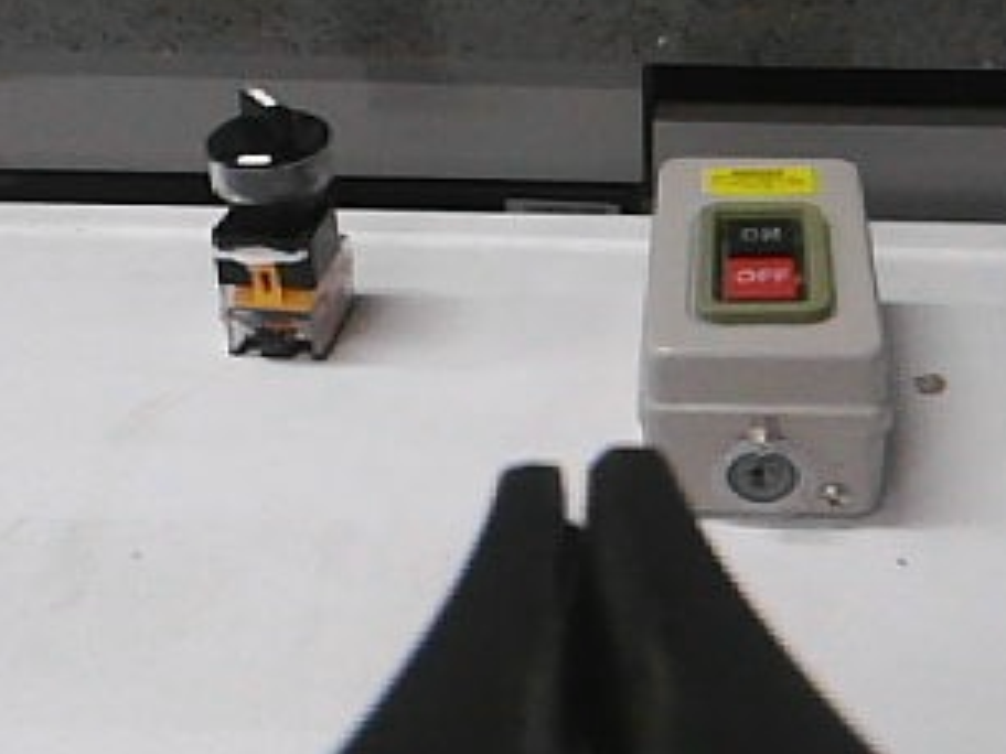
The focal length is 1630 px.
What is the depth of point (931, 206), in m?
0.531
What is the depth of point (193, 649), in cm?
36.6
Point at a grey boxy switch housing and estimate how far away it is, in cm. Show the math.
Location: (766, 388)
Endpoints: (643, 338), (885, 338)
Size in the image = 885 - 643 = 242 px
True size: about 5.6 cm
Depth = focal length * true size / size in the image = 1630 * 5.6 / 242 = 37.7 cm
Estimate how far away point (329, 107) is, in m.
0.541
